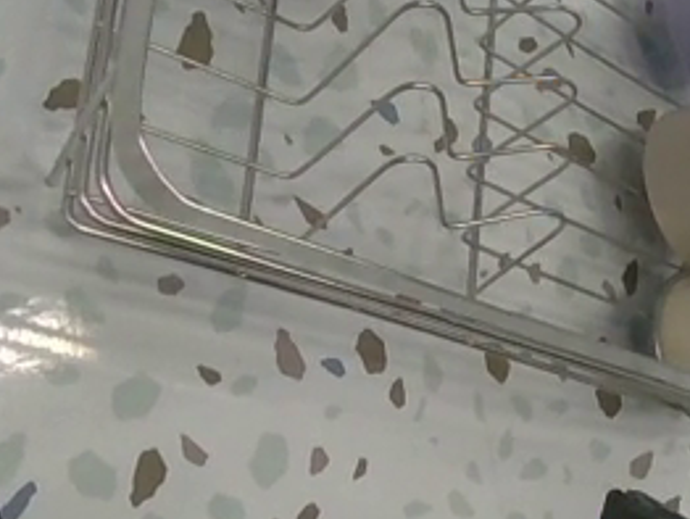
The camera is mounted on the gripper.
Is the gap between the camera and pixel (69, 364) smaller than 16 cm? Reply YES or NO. NO
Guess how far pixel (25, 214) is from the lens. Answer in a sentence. Looking through the camera, pixel (25, 214) is about 34.3 cm away.
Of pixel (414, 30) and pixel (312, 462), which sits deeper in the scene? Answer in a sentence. For pixel (414, 30) versus pixel (312, 462), the deeper object is pixel (414, 30).
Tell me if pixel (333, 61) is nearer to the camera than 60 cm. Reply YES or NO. YES
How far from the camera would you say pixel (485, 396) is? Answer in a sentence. The camera sees pixel (485, 396) at a depth of 45.2 cm.
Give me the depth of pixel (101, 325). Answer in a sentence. The distance from the camera to pixel (101, 325) is 35.1 cm.
